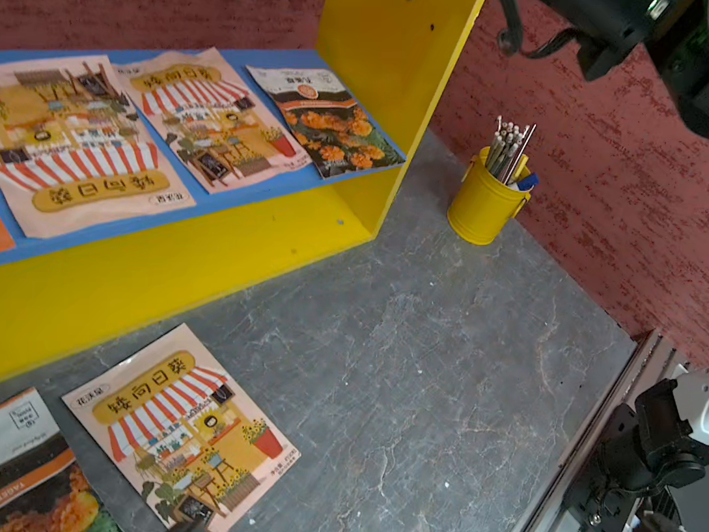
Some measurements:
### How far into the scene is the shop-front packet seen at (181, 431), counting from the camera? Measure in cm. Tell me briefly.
The camera is separated from the shop-front packet seen at (181, 431) by 39.6 centimeters.

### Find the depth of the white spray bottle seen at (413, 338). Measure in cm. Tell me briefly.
I'd need a view that shows the white spray bottle, and this one doesn't.

